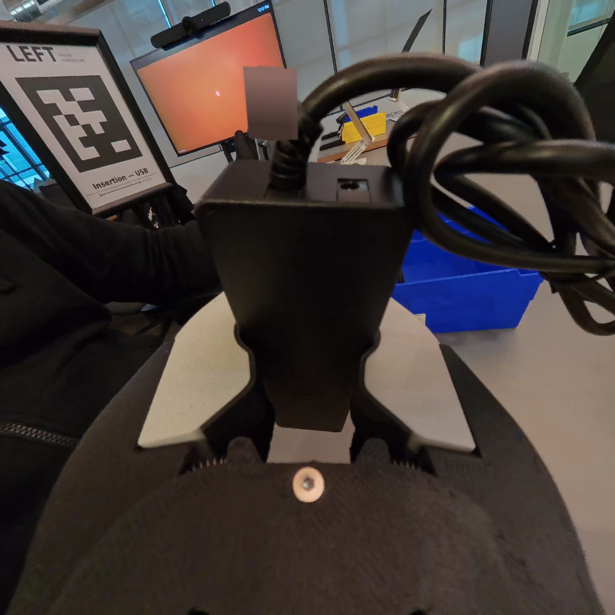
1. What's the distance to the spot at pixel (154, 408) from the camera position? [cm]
approximately 6.7 centimetres
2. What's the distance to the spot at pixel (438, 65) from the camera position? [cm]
approximately 4.7 centimetres
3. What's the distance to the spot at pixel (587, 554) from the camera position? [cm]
approximately 18.1 centimetres
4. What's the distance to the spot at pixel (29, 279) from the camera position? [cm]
approximately 26.6 centimetres
